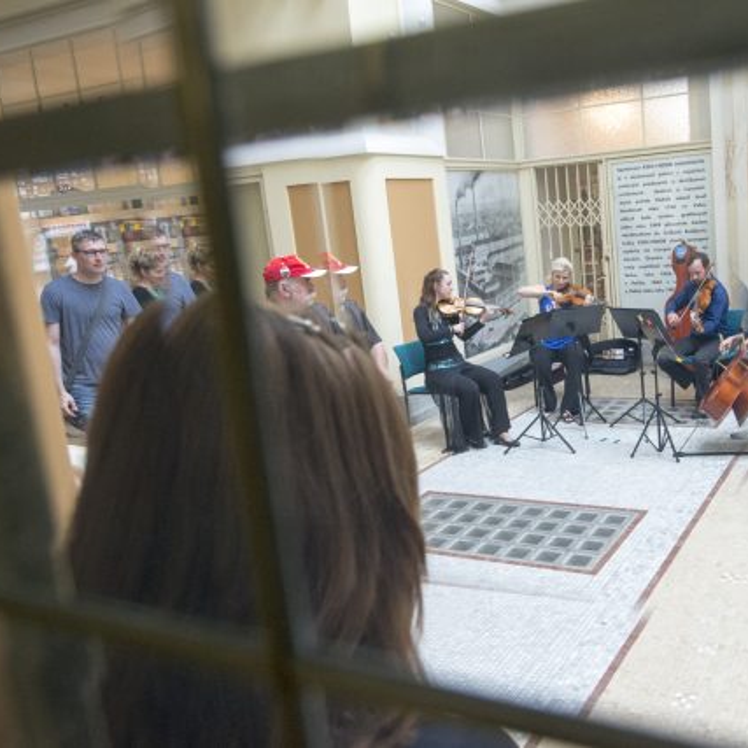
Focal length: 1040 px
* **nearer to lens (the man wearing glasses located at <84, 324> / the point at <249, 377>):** The point at <249, 377>
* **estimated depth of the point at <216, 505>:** 4.47 m
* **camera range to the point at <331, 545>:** 4.51 m
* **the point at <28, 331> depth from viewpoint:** 5.00 m
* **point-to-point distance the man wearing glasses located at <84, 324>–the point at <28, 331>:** 0.44 m
